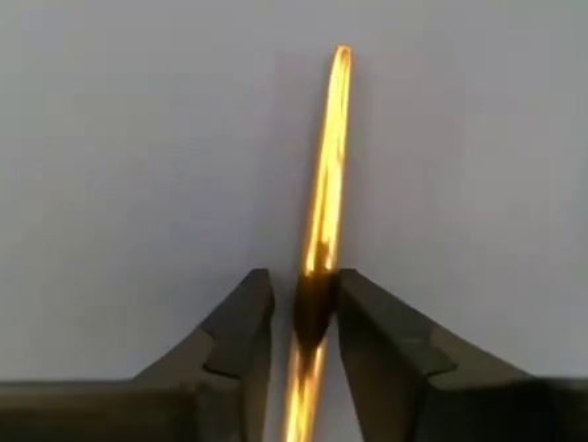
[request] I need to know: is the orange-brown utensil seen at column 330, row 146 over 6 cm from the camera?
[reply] yes
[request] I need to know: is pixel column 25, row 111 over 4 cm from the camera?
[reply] yes
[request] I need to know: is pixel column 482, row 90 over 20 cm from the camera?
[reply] no
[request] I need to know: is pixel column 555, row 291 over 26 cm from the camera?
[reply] no
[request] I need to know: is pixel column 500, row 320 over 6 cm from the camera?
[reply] yes
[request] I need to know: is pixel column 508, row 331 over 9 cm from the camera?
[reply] yes
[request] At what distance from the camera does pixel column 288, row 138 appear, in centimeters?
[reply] about 10.1 cm
